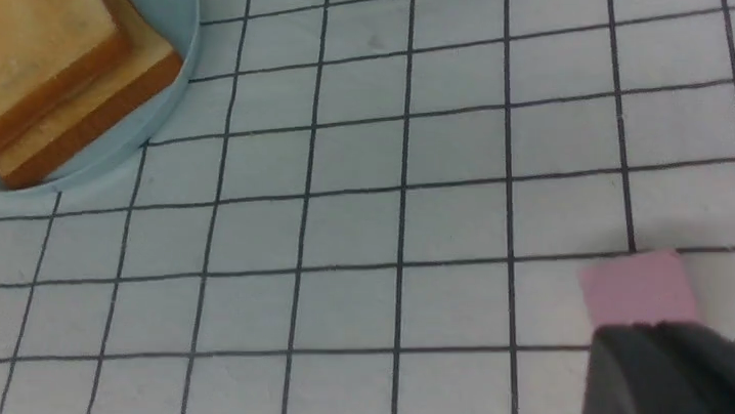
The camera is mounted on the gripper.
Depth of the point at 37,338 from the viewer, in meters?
The depth is 0.452 meters.

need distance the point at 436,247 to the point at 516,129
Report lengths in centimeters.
The distance is about 6.8 centimeters.

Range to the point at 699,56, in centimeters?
About 42.7 centimeters.

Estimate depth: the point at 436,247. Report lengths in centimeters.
It's about 41.7 centimeters away.

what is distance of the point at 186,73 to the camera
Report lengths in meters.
Looks like 0.493 meters.

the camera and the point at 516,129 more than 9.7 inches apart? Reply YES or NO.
YES.

